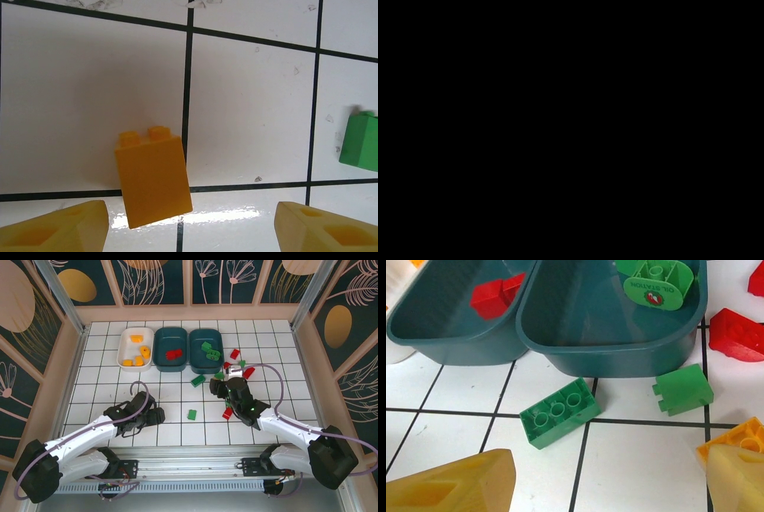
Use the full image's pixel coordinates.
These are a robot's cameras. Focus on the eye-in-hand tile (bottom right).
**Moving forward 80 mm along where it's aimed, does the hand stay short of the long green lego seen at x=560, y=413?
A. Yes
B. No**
A

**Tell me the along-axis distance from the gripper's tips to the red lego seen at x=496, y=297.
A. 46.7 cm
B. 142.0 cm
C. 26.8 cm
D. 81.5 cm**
C

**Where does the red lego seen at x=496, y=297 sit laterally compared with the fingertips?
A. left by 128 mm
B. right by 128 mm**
A

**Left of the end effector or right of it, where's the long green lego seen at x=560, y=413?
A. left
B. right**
A

